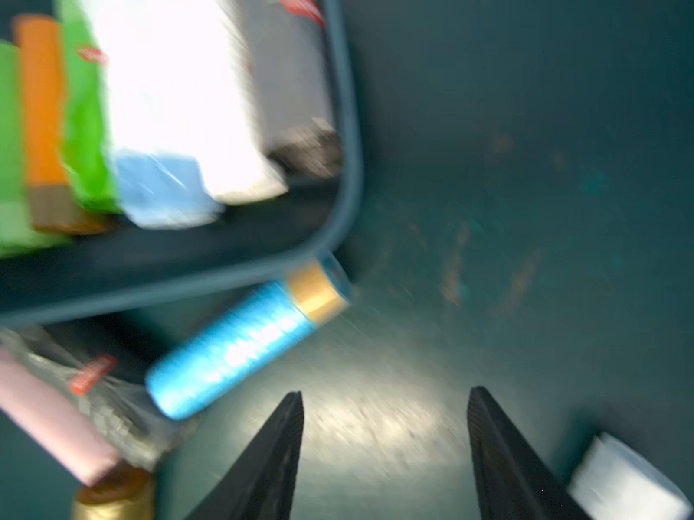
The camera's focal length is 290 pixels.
how far is the white roll at [620, 488] away from the gripper tips
[cm] Digits only.
Answer: 18.0
How far the fingers are from the pink roll at [65, 423]? [cm] Digits only.
Answer: 27.6
Is the gap between the fingertips and the blue roll at [285, 309] smaller than 30 cm?
Answer: yes
